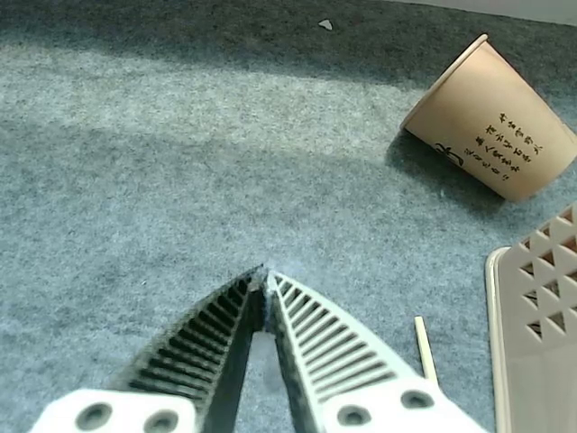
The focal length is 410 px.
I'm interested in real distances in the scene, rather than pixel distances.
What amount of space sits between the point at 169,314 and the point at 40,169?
116 mm

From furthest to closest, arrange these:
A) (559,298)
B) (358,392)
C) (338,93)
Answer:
(338,93) > (559,298) > (358,392)

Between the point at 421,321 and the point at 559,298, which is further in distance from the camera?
the point at 421,321

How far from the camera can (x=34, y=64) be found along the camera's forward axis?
270mm

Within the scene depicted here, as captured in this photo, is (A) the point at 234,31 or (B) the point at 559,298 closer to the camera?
(B) the point at 559,298

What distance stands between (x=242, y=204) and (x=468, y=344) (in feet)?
0.481

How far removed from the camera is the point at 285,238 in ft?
0.768

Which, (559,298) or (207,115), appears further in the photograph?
(207,115)

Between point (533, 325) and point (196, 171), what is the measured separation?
0.198 meters

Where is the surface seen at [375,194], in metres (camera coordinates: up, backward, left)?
(0.014, -0.258, -0.055)

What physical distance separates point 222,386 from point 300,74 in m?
0.255

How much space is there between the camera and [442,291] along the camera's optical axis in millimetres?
232

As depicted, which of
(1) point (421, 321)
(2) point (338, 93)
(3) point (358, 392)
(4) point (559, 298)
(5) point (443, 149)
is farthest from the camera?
(2) point (338, 93)

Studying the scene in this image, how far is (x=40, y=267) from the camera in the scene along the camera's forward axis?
0.680ft

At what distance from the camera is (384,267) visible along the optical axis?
0.234 metres

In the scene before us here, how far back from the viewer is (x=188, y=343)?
0.312 feet

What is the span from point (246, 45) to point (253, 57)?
0.013m

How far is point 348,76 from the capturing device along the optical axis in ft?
1.003

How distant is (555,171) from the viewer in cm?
23.0

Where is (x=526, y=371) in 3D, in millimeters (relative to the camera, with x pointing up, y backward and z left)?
(-74, -195, -114)

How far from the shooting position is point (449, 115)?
0.237 m

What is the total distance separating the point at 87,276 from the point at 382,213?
169mm

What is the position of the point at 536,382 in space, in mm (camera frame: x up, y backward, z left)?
(-76, -187, -114)
